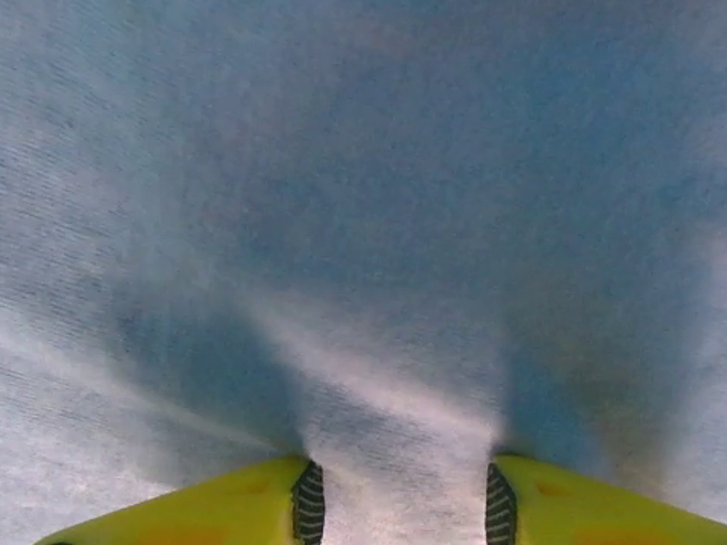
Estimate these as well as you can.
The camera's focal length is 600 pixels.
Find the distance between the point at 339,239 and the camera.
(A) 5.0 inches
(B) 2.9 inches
B
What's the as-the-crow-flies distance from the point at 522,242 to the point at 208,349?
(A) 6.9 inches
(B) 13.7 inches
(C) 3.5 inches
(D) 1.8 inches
D
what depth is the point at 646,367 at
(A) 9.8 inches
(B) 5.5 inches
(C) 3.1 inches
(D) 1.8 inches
C
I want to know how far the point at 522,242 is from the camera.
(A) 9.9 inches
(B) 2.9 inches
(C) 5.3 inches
B
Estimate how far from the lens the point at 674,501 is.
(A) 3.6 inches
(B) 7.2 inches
A
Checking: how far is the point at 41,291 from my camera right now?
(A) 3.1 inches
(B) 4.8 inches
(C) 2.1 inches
A
